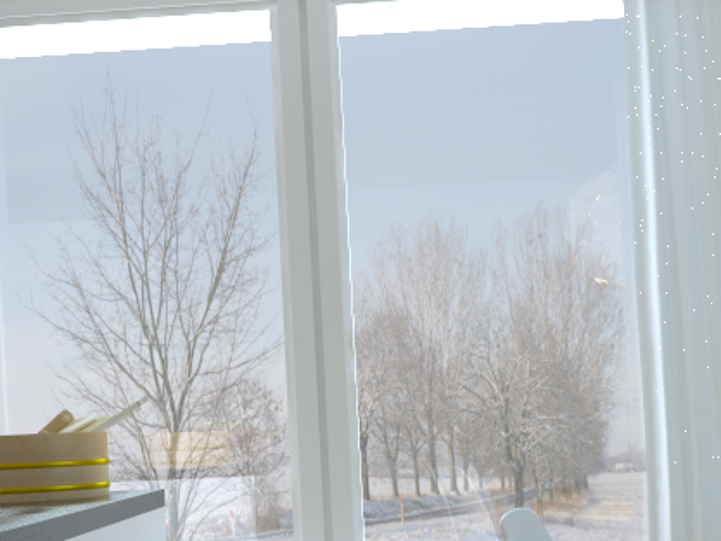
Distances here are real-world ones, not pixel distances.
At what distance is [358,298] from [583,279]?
0.68 m

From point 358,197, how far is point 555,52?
0.75 meters

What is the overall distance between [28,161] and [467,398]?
1540mm

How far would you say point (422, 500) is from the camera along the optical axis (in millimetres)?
4593

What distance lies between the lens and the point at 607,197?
4.67m

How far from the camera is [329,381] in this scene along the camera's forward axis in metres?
4.60

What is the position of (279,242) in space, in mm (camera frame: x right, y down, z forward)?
(-250, -84, 4684)

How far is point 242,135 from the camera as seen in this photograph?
4.72 m

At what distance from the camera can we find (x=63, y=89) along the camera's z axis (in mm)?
4748

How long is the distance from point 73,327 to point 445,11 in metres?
1.50

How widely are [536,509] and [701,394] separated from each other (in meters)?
0.59

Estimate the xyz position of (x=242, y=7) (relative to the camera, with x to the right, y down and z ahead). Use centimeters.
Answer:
(-37, -81, 474)

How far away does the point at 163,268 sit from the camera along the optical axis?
4684mm

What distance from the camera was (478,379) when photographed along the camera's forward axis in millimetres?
4627

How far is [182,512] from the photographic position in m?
4.61

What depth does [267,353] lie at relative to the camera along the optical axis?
15.3 feet

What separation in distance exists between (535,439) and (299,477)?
71cm

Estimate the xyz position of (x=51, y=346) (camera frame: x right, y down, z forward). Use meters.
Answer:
(-0.95, 0.23, 4.66)
